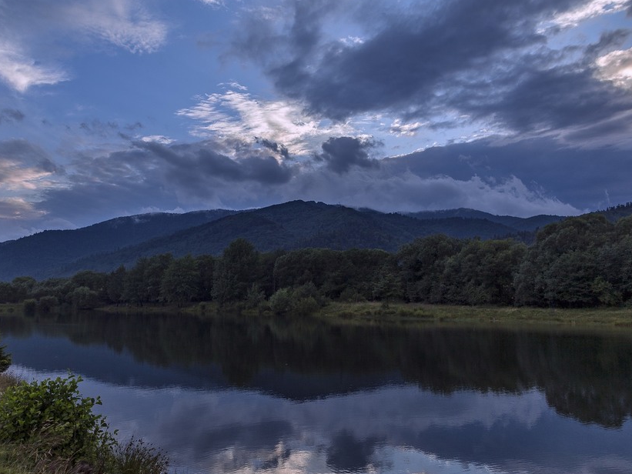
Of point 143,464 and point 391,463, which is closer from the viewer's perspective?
point 143,464

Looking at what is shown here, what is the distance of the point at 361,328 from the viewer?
63082 millimetres

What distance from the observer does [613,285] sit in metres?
66.6

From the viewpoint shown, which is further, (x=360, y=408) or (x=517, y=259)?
(x=517, y=259)

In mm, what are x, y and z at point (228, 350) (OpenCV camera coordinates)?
(-8454, 10900, 44529)

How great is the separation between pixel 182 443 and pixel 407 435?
9370 millimetres

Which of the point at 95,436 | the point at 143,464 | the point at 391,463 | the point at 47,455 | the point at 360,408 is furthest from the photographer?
the point at 360,408

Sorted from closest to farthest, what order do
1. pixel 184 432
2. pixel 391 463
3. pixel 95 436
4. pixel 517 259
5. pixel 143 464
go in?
pixel 95 436 → pixel 143 464 → pixel 391 463 → pixel 184 432 → pixel 517 259

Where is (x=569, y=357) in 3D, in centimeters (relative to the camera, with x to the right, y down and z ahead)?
(1931, 923, 3706)

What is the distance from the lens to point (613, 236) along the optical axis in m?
74.9

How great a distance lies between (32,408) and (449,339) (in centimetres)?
4464

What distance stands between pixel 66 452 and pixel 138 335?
52.4m

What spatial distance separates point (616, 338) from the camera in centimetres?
4697

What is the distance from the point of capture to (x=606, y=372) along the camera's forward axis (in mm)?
31242

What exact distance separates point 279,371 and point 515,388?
1564 centimetres

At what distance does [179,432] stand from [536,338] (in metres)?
39.7

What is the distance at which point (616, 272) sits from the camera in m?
66.5

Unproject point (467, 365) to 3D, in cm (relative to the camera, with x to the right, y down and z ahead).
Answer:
(1113, 947, 3530)

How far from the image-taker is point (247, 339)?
5249cm

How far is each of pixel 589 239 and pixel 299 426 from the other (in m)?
69.1

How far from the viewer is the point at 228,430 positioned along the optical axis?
67.2ft

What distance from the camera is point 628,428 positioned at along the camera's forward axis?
20.8m
